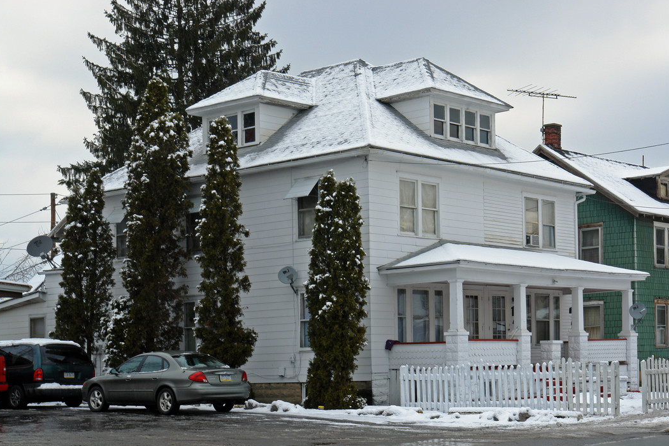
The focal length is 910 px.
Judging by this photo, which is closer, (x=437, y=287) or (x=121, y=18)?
(x=437, y=287)

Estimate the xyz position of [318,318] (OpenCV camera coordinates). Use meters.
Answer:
(-0.36, 2.19, 21.02)

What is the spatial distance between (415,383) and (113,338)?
8.65m

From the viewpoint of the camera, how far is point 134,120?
4167 cm

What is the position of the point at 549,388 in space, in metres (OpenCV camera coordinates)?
(4.39, 3.39, 18.62)

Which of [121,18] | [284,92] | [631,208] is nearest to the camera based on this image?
[284,92]

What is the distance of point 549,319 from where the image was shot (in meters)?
28.4

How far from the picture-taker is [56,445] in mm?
13482

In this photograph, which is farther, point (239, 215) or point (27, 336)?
point (27, 336)

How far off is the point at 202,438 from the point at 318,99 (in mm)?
15169

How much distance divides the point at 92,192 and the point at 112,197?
7.04 feet

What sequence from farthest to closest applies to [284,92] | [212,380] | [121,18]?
[121,18], [284,92], [212,380]

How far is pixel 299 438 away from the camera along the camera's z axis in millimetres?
14696

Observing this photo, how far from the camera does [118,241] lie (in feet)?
96.9

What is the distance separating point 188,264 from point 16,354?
601 centimetres

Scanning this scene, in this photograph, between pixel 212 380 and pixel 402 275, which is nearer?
pixel 212 380

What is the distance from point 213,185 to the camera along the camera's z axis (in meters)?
23.3

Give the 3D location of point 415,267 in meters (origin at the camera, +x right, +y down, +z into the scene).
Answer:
(1.96, 1.08, 22.23)

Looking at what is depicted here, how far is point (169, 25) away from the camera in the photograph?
137 feet

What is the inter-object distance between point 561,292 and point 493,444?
52.1ft

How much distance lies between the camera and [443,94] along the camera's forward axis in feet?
85.4

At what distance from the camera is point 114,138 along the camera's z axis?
135 ft

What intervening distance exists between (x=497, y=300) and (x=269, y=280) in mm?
6939
